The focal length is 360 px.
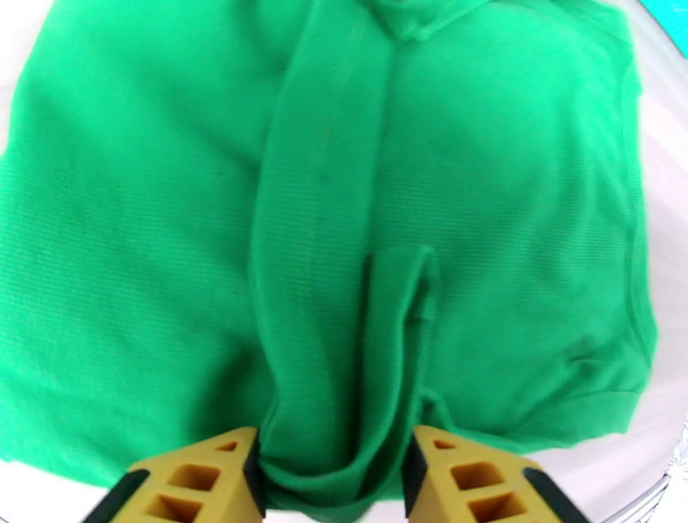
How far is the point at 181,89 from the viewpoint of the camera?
0.322 feet

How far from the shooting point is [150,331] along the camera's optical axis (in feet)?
0.30

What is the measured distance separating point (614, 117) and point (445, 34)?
0.12m

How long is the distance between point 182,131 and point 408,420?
0.10 m

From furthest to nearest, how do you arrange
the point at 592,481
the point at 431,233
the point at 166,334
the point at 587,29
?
the point at 592,481, the point at 587,29, the point at 431,233, the point at 166,334

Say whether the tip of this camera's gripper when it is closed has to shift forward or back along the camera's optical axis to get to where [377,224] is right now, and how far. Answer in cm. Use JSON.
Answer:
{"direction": "forward", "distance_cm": 2.2}

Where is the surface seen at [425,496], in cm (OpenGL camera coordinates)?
(1.9, -5.1, -6.6)

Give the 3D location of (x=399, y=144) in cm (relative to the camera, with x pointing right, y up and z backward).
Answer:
(2.0, 4.0, -11.6)

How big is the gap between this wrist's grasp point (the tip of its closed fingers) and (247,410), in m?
0.03

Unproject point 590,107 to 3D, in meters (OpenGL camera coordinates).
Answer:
(0.130, 0.082, -0.137)

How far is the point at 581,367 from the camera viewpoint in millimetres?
136

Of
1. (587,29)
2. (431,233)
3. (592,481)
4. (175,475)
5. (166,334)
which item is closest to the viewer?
(175,475)

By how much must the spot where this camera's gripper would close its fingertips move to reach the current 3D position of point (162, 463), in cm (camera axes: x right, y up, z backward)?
(-4.2, 0.4, 2.5)

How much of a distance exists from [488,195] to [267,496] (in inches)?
4.82

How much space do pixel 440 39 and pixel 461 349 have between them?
0.12 metres

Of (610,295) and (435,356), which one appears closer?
(435,356)

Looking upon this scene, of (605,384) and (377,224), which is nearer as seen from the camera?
(377,224)

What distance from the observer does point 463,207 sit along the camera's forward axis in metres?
0.12

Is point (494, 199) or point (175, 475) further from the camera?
point (494, 199)

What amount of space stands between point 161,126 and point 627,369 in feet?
0.79

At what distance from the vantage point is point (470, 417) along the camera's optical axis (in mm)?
122

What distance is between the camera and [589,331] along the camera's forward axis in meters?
0.14

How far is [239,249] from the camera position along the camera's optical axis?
0.332ft

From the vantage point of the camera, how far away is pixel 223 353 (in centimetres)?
9.8

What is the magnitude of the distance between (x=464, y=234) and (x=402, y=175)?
0.03 metres

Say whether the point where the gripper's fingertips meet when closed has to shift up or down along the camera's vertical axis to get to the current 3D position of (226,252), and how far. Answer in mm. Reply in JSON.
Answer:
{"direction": "up", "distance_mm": 53}

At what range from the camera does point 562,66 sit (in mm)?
133
